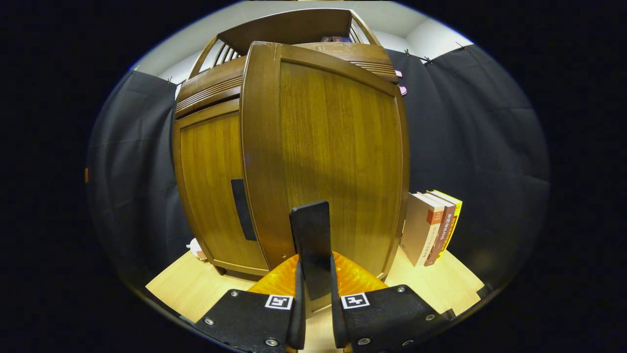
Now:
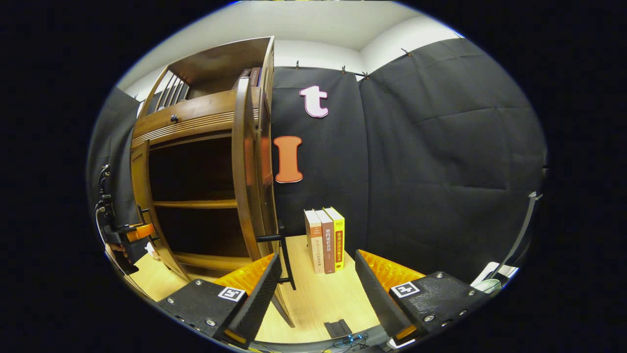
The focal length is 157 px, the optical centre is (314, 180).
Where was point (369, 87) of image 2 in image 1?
[436, 71]
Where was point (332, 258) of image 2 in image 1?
[440, 247]
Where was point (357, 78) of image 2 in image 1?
[422, 62]
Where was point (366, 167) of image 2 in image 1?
[447, 152]
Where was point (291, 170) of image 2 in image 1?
hidden
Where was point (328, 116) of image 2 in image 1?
[408, 95]
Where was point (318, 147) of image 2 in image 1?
hidden
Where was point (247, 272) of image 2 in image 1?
on the gripper
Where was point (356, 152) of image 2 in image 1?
[438, 135]
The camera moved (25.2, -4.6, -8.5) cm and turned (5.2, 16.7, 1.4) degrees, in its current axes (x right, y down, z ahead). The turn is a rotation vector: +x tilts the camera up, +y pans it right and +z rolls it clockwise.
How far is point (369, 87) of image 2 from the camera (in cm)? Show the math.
In image 1: (436, 71)
Lens distortion: too large to triangulate
Depth by eye: about 102.5 cm
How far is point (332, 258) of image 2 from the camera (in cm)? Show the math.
In image 1: (440, 247)
Lens distortion: too large to triangulate
Depth by eye: about 53.1 cm
